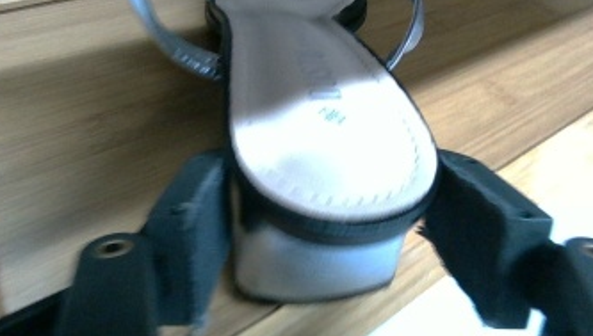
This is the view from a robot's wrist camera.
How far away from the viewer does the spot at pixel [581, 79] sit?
The camera is 8.4 in from the spot at pixel [581, 79].
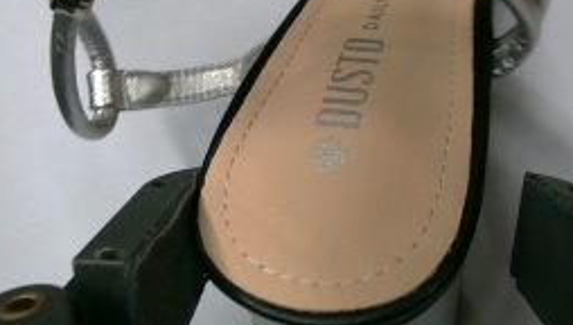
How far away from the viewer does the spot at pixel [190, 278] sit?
The camera is 3.4 in from the spot at pixel [190, 278].
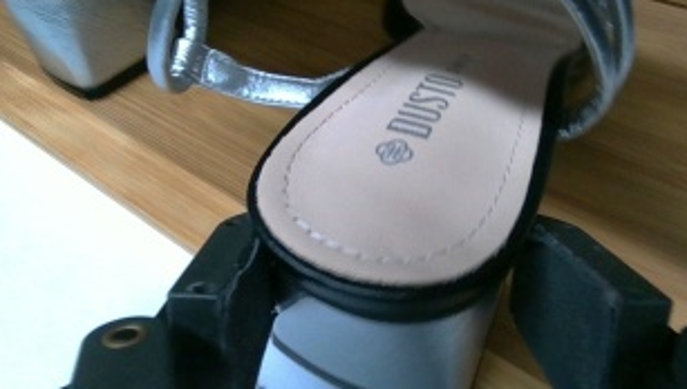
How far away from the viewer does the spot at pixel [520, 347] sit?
The camera is 4.9 in from the spot at pixel [520, 347].
